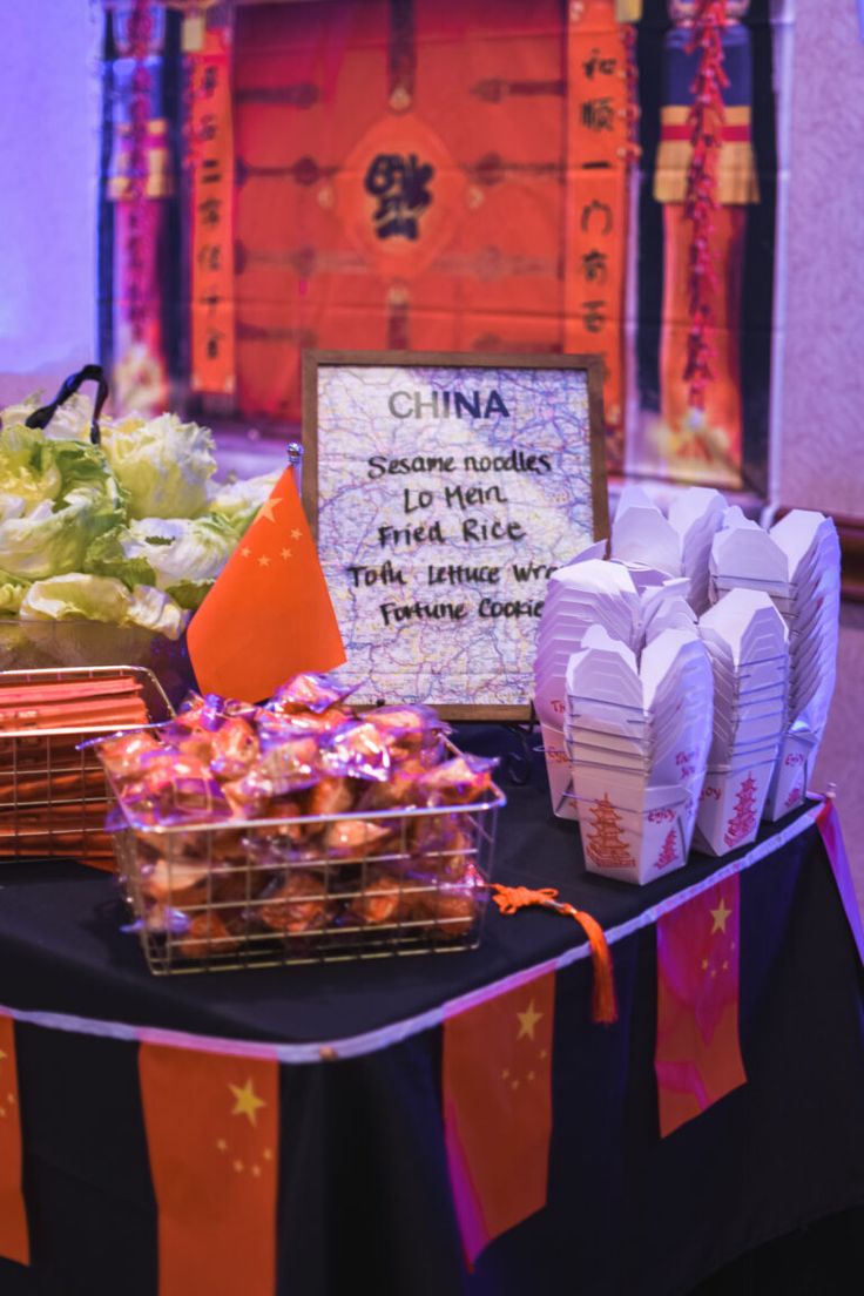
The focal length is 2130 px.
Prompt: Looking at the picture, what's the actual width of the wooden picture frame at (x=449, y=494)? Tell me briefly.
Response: Looks like 0.26m.

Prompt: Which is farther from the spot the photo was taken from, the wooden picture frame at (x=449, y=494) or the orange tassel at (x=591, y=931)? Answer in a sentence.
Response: My answer is the wooden picture frame.

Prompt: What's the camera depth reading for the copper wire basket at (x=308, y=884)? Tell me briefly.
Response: About 1.35m.

